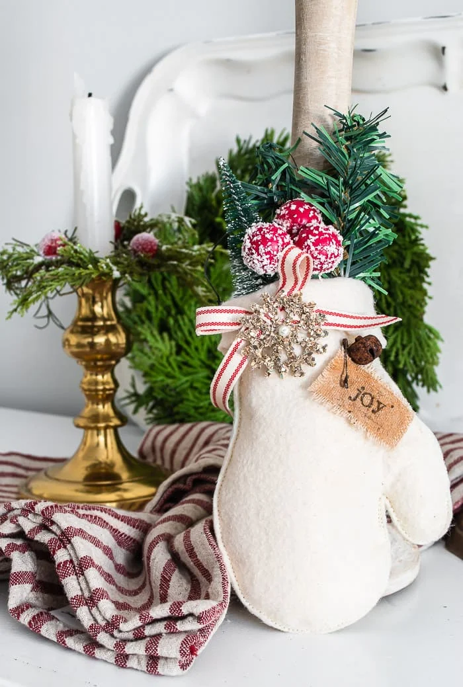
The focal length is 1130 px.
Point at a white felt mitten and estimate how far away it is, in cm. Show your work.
Position in the image: (315, 475)
Edge pixels: (290, 250), (332, 629)
Size in pixels = sqrt((332 - 290)^2 + (629 - 250)^2) = 381 px
True size ≈ 19.7 cm
Depth = focal length * true size / size in pixels = 1130 * 19.7 / 381 = 58.4 cm
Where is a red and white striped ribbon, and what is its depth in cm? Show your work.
Position in the image: (234, 316)
Edge pixels: (211, 385), (399, 317)
Size in pixels = sqrt((399 - 211)^2 + (385 - 317)^2) = 200 px
True size ≈ 10.4 cm
Depth = focal length * true size / size in pixels = 1130 * 10.4 / 200 = 58.8 cm
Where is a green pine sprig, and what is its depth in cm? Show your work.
Position in the image: (356, 191)
Edge pixels: (346, 114), (371, 285)
Size in pixels = sqrt((371 - 346)^2 + (285 - 114)^2) = 173 px
True size ≈ 9.3 cm
Depth = focal length * true size / size in pixels = 1130 * 9.3 / 173 = 60.7 cm
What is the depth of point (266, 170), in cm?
62.4
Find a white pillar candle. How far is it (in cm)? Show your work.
Position in the image: (92, 170)
Edge pixels: (76, 75), (101, 256)
Size in pixels = sqrt((101 - 76)^2 + (256 - 75)^2) = 183 px
True size ≈ 12.3 cm
Depth = focal length * true size / size in pixels = 1130 * 12.3 / 183 = 76.0 cm
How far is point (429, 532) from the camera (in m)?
0.60
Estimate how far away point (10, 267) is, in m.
0.76
